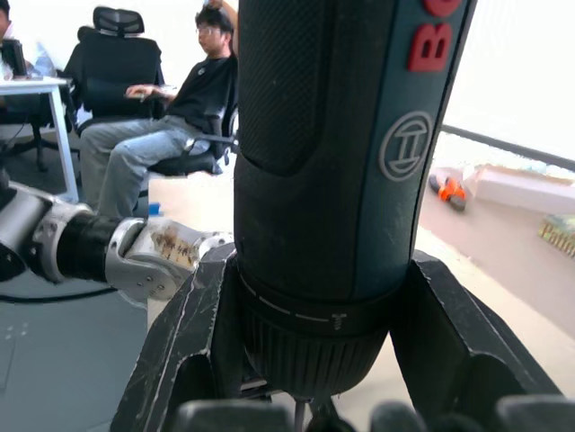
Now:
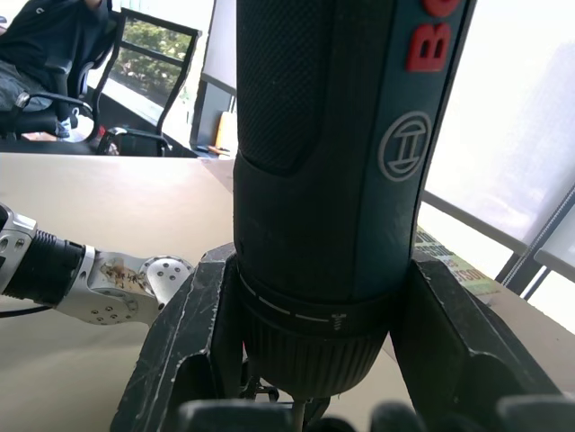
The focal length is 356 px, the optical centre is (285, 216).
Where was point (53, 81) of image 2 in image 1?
[211, 126]
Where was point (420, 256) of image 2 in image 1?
on the gripper
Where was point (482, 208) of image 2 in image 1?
out of view
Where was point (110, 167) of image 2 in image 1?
hidden
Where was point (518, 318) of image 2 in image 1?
out of view
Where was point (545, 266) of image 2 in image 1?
out of view
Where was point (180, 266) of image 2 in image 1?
hidden
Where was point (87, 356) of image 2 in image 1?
hidden
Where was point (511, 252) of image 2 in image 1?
out of view
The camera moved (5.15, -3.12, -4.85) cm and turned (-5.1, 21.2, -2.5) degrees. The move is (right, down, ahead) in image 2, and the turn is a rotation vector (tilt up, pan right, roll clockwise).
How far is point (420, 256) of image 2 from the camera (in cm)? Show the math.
Same point in image 1: it moves with the camera, so can't triangulate
Depth ~ 8.1 cm
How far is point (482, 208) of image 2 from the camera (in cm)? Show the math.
Same point in image 1: out of view, so can't triangulate
Depth ~ 92.0 cm
